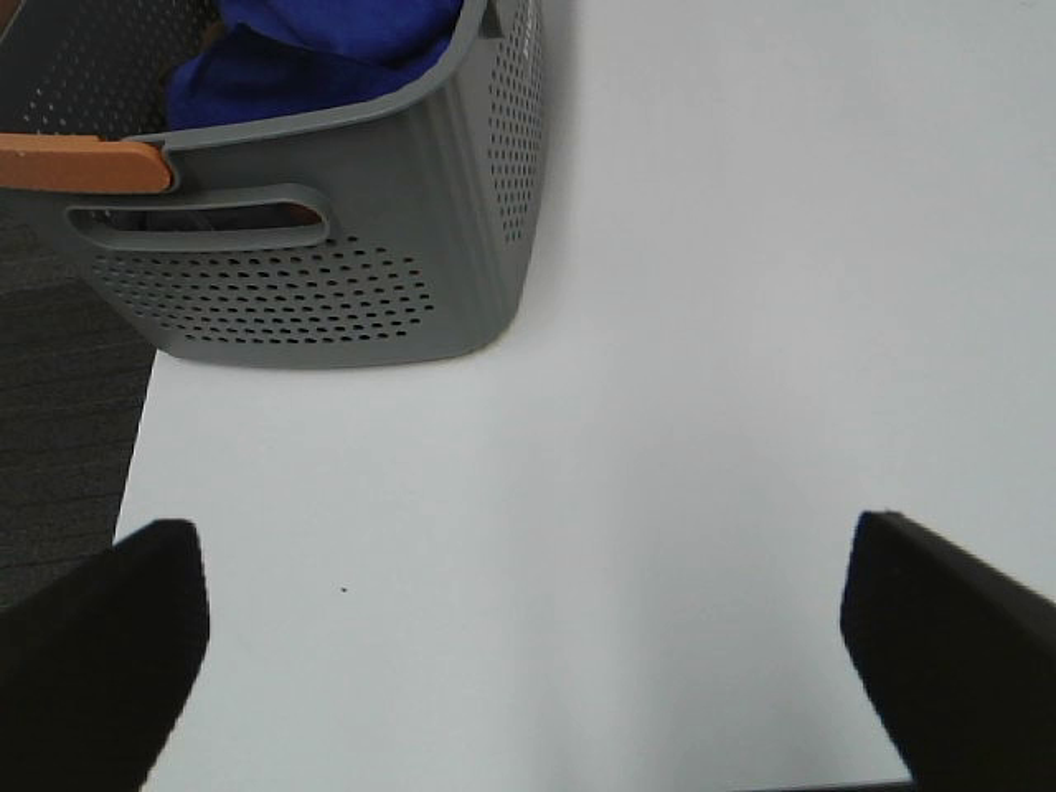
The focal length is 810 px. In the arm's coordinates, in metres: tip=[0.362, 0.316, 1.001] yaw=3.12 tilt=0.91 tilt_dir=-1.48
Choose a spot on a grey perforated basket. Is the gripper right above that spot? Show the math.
Grey perforated basket: pixel (363, 264)
Going straight down, the gripper lands at: (601, 755)
Gap right in the picture ≈ -0.100 m
Gap up in the picture ≈ 0.204 m
Picture right, in the arm's axes = (cos(yaw), sin(yaw)) = (cos(3.12), sin(3.12)) = (-1.000, 0.022)
Picture up, in the arm's axes = (-sin(yaw), cos(yaw)) = (-0.022, -1.000)
Move = gap right · picture right + gap up · picture up = -0.100 · (-1.000, 0.022) + 0.204 · (-0.022, -1.000) = (0.096, -0.206) m
Goal = tip + move = (0.362, 0.316) + (0.096, -0.206) = (0.458, 0.110) m
Distance to move = √(0.096² + (-0.206)²) = 0.227 m
Lined up (within 0.02 m)? 0.227 ≥ 0.02, so no
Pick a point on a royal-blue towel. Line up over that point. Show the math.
Royal-blue towel: pixel (306, 50)
Going straight down, the gripper lands at: (601, 755)
Gap right in the picture ≈ -0.151 m
Gap up in the picture ≈ 0.363 m
Picture right, in the arm's axes = (cos(yaw), sin(yaw)) = (cos(3.12), sin(3.12)) = (-1.000, 0.022)
Picture up, in the arm's axes = (-sin(yaw), cos(yaw)) = (-0.022, -1.000)
Move = gap right · picture right + gap up · picture up = -0.151 · (-1.000, 0.022) + 0.363 · (-0.022, -1.000) = (0.143, -0.366) m
Goal = tip + move = (0.362, 0.316) + (0.143, -0.366) = (0.505, -0.050) m
Distance to move = √(0.143² + (-0.366)²) = 0.393 m
Already lined up (within 0.02 m)? 0.393 ≥ 0.02, so no
